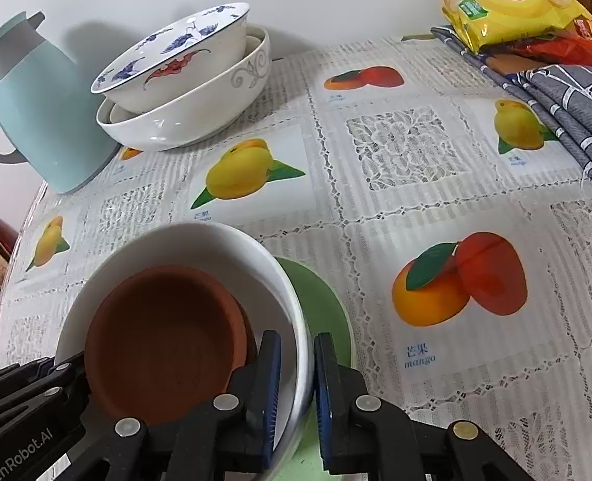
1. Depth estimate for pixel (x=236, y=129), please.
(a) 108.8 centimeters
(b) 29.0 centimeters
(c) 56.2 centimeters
b
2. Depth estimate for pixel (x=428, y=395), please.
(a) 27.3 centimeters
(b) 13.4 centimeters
b
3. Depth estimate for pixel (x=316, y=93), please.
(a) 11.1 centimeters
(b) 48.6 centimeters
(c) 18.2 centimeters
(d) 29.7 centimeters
d
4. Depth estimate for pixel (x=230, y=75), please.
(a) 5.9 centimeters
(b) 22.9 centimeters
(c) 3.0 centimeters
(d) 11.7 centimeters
b
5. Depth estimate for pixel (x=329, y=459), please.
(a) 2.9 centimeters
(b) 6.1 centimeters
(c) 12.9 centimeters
b
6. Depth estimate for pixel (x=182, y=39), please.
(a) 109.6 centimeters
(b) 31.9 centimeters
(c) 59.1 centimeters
b
